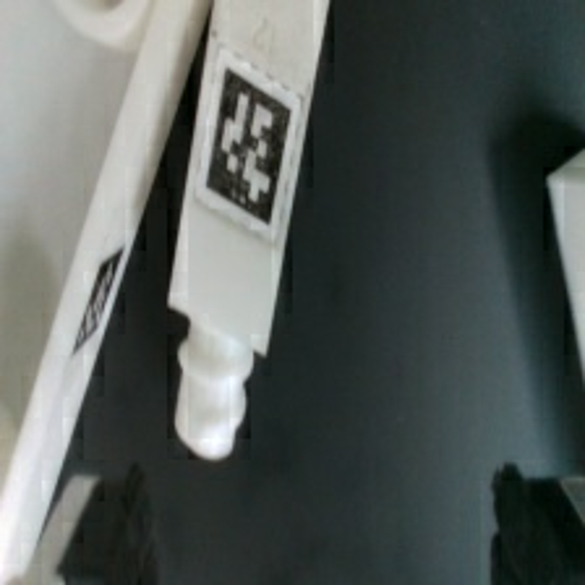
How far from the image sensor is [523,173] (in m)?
0.153

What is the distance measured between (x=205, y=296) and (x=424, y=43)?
0.091m

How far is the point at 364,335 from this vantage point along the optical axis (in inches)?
6.18

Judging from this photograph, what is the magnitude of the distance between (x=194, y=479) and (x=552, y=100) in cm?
15.5

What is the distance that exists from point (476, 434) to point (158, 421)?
124 millimetres

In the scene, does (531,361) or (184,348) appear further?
(531,361)

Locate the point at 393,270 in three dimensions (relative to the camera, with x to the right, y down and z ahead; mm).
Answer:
(36, -4, 155)

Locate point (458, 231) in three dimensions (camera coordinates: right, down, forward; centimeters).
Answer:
(6.0, -1.2, 15.4)

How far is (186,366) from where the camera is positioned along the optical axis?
133 millimetres

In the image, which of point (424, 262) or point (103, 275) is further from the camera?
point (424, 262)

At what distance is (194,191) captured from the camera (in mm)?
120

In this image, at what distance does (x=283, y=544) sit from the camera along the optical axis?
0.165 m

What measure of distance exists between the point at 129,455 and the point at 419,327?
0.114 meters

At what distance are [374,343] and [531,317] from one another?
60 millimetres

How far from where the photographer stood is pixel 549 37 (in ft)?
0.486

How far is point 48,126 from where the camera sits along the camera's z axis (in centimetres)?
14.1

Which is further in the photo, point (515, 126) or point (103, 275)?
point (515, 126)

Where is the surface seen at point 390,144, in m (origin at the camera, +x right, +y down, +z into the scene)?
(0.034, -0.029, 0.150)

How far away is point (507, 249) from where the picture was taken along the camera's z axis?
15.5cm

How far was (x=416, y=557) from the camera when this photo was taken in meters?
0.167

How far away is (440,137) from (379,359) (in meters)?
0.051
